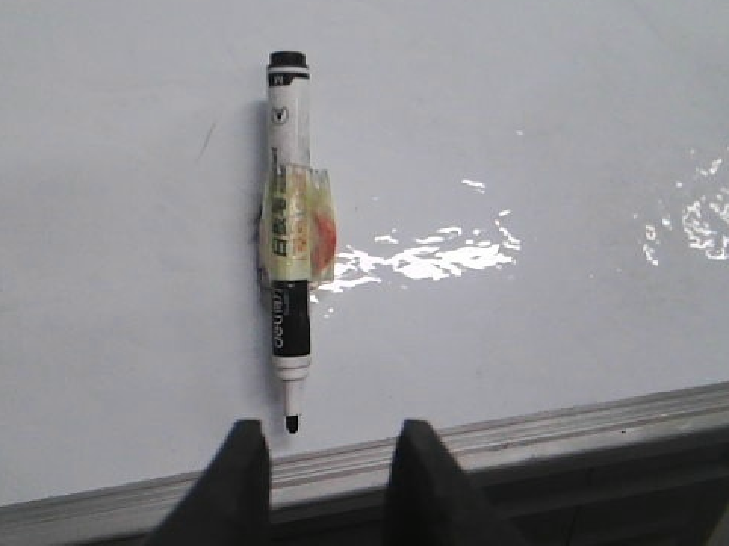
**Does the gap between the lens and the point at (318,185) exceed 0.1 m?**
yes

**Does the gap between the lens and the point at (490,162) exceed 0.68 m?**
no

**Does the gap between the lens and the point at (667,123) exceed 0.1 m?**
yes

